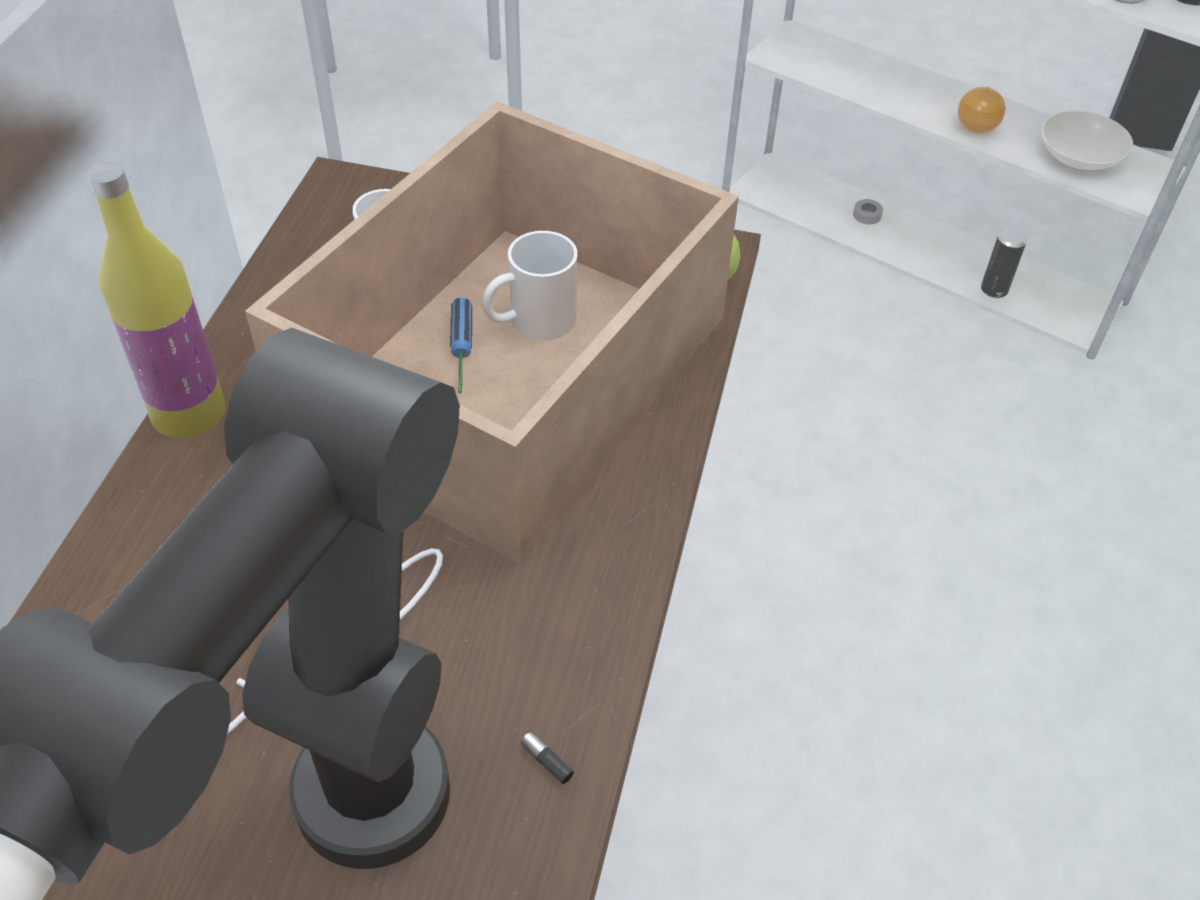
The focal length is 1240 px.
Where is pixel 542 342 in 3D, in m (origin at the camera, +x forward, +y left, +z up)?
(1.350, 0.063, 0.117)

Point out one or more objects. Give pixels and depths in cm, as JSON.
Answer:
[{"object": "battery", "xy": [547, 758], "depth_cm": 101.9}, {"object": "screwdriver", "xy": [461, 332], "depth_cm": 132.6}]

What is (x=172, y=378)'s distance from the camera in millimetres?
1191

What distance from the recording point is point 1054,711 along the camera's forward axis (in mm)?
1804

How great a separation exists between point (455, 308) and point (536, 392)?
14.0 centimetres

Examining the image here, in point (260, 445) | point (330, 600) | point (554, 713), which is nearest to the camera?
point (260, 445)

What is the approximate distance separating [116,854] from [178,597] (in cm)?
43.1

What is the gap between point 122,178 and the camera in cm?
105.0

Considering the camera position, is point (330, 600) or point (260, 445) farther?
point (330, 600)

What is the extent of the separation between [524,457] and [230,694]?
32.6 centimetres

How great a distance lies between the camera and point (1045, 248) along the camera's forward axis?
248.1 centimetres

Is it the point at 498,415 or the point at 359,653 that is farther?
the point at 498,415

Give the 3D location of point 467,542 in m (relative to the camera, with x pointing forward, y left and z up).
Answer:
(1.177, 0.126, -0.088)

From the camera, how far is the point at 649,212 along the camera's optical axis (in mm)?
1321

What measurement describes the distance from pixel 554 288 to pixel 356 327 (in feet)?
0.688

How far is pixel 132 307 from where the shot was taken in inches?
44.00

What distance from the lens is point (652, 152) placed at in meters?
2.660

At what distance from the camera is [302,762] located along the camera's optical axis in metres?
0.989
